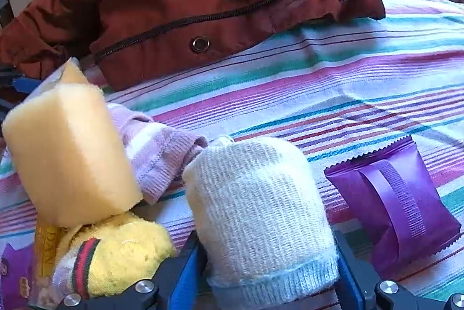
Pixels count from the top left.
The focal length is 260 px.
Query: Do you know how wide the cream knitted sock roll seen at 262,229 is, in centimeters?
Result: Approx. 5.1cm.
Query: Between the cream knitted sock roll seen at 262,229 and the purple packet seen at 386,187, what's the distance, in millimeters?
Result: Approx. 57mm.
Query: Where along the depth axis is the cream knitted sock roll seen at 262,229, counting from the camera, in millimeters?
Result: Approx. 90mm.
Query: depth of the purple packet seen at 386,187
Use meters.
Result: Approx. 0.103m.
